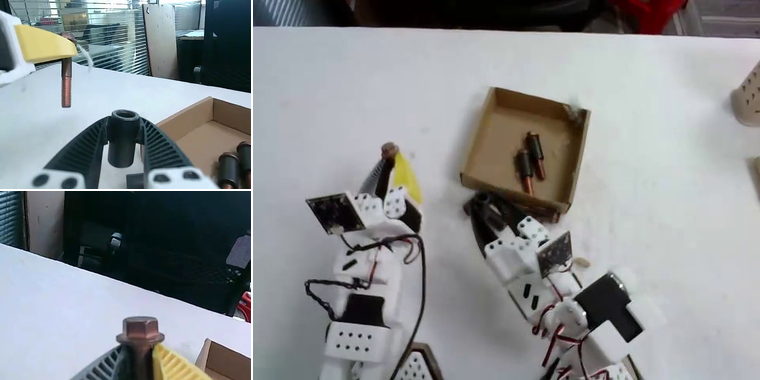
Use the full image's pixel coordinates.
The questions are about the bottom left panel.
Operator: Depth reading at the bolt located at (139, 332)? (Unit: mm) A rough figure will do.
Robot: approximately 115 millimetres
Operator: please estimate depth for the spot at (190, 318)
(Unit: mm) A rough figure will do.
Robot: approximately 470 millimetres
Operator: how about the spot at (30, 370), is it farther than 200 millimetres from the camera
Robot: yes
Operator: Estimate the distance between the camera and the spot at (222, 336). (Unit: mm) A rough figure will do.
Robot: approximately 439 millimetres
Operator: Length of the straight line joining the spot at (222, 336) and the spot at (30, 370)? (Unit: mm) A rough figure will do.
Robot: approximately 301 millimetres
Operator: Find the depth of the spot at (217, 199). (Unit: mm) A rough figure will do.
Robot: approximately 726 millimetres
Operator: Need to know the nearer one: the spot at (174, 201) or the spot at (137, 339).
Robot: the spot at (137, 339)
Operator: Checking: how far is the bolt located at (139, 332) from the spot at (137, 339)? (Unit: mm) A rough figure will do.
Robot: approximately 3 millimetres
